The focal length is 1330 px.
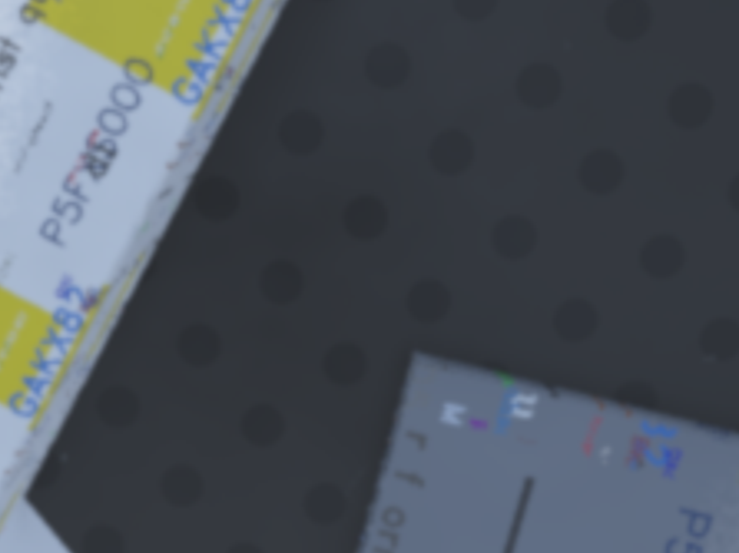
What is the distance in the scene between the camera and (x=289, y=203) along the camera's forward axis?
299 millimetres

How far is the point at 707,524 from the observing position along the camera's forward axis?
11.98 inches

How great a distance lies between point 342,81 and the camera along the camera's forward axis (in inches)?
11.68

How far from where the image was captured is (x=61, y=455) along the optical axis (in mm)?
303

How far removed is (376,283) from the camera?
30.3cm

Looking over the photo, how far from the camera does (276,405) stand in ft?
1.000

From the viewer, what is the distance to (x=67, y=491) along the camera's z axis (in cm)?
30.4

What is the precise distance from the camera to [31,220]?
20.5 centimetres

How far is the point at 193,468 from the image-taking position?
305mm
